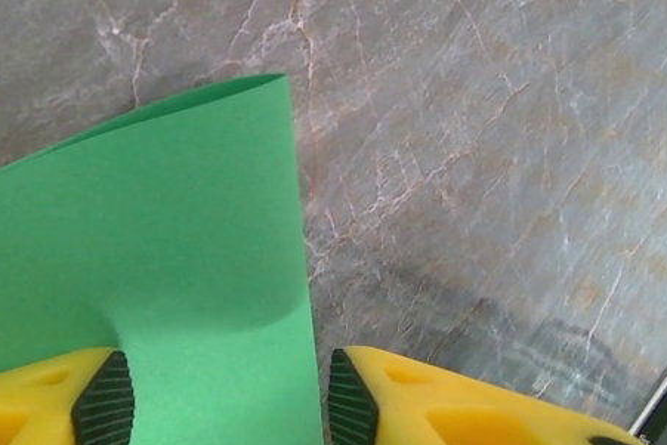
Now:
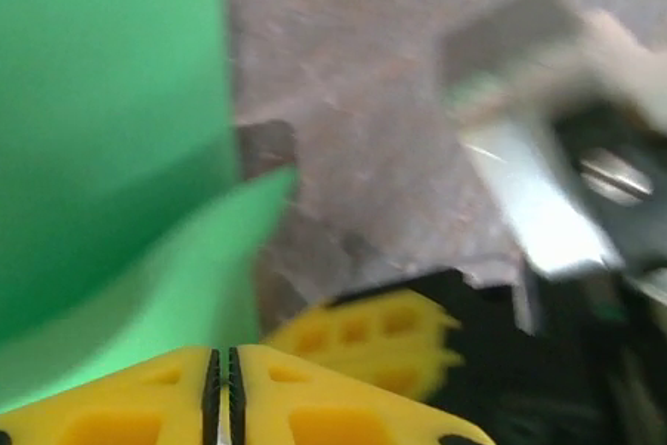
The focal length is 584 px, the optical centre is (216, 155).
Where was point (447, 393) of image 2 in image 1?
moved
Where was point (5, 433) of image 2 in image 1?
on the gripper
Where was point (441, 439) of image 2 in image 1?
on the gripper
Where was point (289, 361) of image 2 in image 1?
on the gripper
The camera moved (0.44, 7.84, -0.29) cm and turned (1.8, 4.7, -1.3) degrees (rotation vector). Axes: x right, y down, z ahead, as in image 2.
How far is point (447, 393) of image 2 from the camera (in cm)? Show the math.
Same point in image 1: it moved, so can't triangulate
Depth ≈ 11.4 cm
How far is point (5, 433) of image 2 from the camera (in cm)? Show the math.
Same point in image 1: it moves with the camera, so can't triangulate
Depth ≈ 6.3 cm
